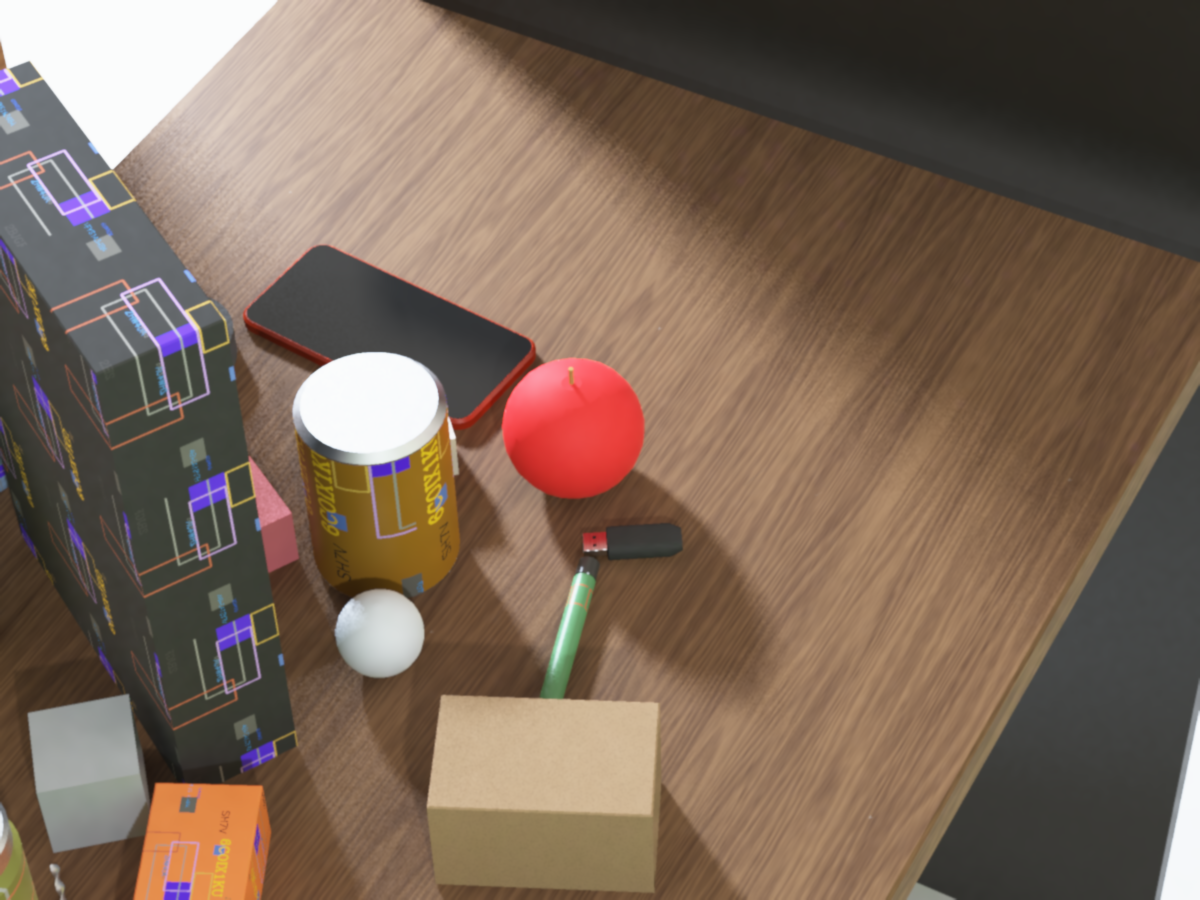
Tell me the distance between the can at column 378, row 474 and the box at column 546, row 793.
around 0.18 m

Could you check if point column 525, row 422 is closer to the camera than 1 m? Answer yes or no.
no

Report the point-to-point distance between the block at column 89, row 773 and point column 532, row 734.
around 0.20 m

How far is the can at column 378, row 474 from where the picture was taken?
around 1.38 m

